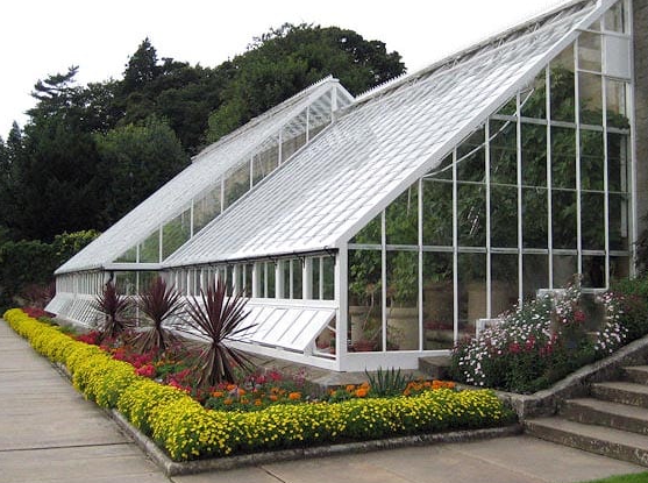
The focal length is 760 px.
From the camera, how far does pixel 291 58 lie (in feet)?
130

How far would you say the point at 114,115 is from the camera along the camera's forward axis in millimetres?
59535

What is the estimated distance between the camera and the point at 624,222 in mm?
12465

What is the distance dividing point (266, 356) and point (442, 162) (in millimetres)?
4161

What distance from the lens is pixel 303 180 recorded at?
17339mm

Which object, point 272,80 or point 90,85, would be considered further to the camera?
point 90,85

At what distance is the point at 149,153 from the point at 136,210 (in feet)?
52.9

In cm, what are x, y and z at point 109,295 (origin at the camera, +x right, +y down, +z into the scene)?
(-466, 117, 1667)

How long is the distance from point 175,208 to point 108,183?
25687 millimetres

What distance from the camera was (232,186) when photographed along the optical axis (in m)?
21.4

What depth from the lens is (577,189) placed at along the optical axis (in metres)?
11.9

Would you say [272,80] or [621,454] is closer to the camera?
[621,454]

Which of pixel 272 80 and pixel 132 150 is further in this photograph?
pixel 132 150

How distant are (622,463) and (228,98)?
41.0m

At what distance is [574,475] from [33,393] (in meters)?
9.11

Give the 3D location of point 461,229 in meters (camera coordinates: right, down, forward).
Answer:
(1.95, -0.17, 10.87)

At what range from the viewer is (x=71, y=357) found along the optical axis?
553 inches

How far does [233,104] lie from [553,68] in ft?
97.5

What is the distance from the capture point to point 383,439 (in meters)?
7.94

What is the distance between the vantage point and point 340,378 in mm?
9607

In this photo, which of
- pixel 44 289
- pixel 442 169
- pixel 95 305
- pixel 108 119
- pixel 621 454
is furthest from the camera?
pixel 108 119

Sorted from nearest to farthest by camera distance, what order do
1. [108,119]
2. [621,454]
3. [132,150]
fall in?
[621,454], [132,150], [108,119]

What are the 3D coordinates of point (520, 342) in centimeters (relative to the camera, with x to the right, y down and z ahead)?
(243, 125, 941)
